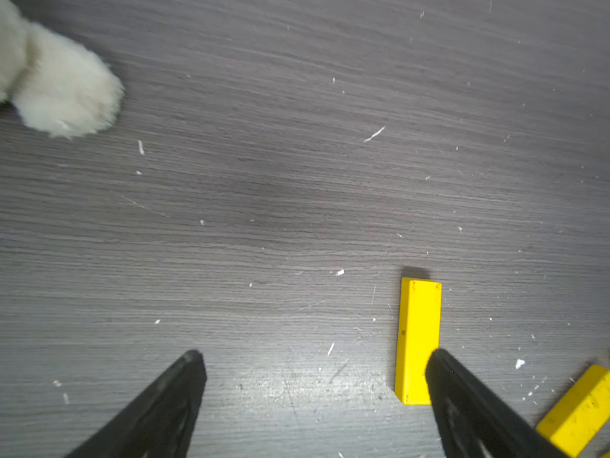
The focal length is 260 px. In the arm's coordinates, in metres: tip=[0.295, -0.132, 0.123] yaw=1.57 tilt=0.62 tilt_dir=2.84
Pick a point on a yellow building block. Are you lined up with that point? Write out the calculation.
Yellow building block: at (419, 318)
Spot straight below the gripper: (280, 307)
Error right in the image ≈ 0.110 m
Error up in the image ≈ -0.010 m
Image right, in the arm's axes = (cos(yaw), sin(yaw)) = (cos(1.57), sin(1.57)) = (0.001, 1.000)
Image up, in the arm's axes = (-sin(yaw), cos(yaw)) = (-1.000, 0.001)
Move = error right × image right + error up × image up = 0.110 × (0.001, 1.000) + (-0.010) × (-1.000, 0.001) = (0.010, 0.110) m
New position = tip + move = (0.295, -0.132) + (0.010, 0.110) = (0.305, -0.022) m
Length of the move = √(0.010² + 0.110²) = 0.110 m
Lined up (within 0.02 m)? 0.110 ≥ 0.02, so no
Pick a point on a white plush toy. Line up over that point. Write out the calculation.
White plush toy: at (51, 80)
Spot straight below the gripper: (280, 307)
Error right in the image ≈ -0.147 m
Error up in the image ≈ 0.142 m
Image right, in the arm's axes = (cos(yaw), sin(yaw)) = (cos(1.57), sin(1.57)) = (0.001, 1.000)
Image up, in the arm's axes = (-sin(yaw), cos(yaw)) = (-1.000, 0.001)
Move = error right × image right + error up × image up = -0.147 × (0.001, 1.000) + 0.142 × (-1.000, 0.001) = (-0.142, -0.147) m
New position = tip + move = (0.295, -0.132) + (-0.142, -0.147) = (0.153, -0.279) m
Length of the move = √((-0.142)² + (-0.147)²) = 0.204 m
Lined up to begin with (within 0.02 m)? 0.204 ≥ 0.02, so no
